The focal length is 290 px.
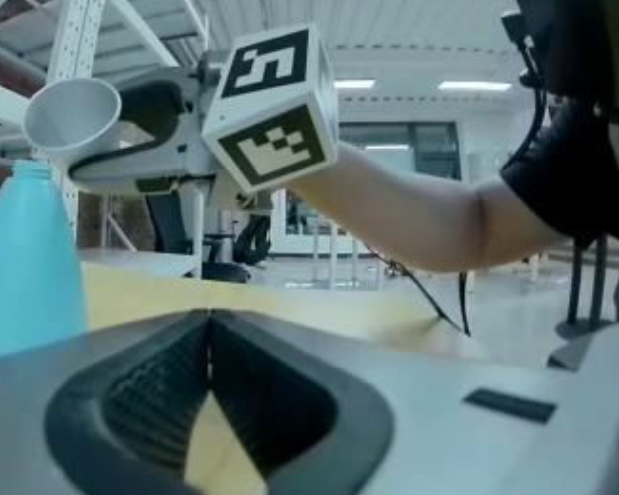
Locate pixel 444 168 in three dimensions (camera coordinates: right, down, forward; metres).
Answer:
(2.588, -1.350, 5.365)

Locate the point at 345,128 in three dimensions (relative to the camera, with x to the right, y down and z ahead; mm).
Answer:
(755, -2152, 5172)

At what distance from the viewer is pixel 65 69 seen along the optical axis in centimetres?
34.0

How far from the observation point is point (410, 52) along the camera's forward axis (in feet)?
10.570

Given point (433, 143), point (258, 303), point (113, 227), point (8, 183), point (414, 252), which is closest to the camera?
point (8, 183)

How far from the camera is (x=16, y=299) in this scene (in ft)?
0.349

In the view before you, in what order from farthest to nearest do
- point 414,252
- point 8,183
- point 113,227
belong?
1. point 113,227
2. point 414,252
3. point 8,183

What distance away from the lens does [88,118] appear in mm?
167

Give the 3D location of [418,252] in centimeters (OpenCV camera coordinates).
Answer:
(10.9, 0.7, 30.4)

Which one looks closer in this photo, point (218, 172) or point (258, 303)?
point (218, 172)

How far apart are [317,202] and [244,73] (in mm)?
148

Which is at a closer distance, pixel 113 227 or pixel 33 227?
pixel 33 227

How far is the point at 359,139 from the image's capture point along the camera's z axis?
522.8cm

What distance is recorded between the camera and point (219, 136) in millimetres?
138

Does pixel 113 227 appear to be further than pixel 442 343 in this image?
Yes

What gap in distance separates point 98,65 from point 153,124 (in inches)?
41.05

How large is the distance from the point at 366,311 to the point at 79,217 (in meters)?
1.514

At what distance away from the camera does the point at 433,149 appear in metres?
5.306

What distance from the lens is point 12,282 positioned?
10.4 cm

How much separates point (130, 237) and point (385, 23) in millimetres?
3367

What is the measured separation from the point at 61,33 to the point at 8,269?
558mm

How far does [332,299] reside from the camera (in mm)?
409

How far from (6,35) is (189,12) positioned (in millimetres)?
850
